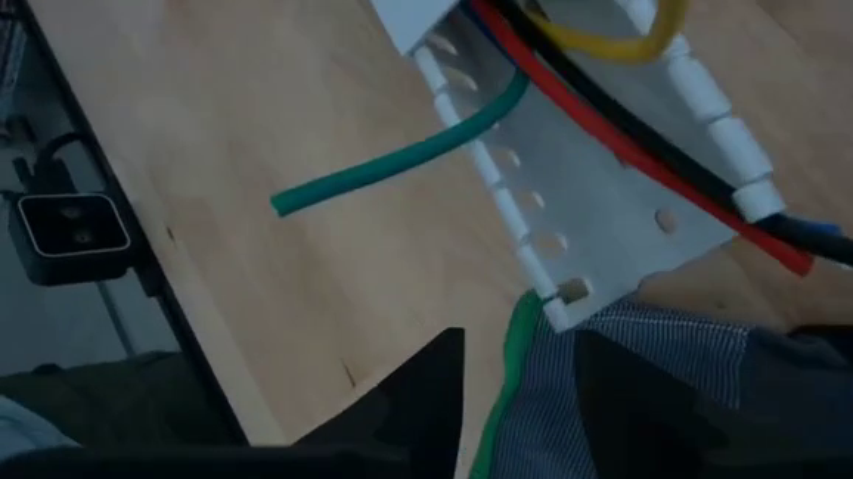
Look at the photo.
Q: fingertips to the checked cloth seen at (691, 348), forward component along the gripper's pointing direction only in millimetres? A rough figure will do. Answer in a sentence.
A: Counting only the direction the gripper points, the checked cloth seen at (691, 348) is ahead of the jaw tips by 11 millimeters.
Q: Where do I need to move, side to side and up and down, to be pointing at the checked cloth seen at (691, 348) in millimetres? A rough figure will do. Answer in a sentence.
A: To aim the arm at the checked cloth seen at (691, 348), jog it 45 millimeters right and 6 millimeters down.
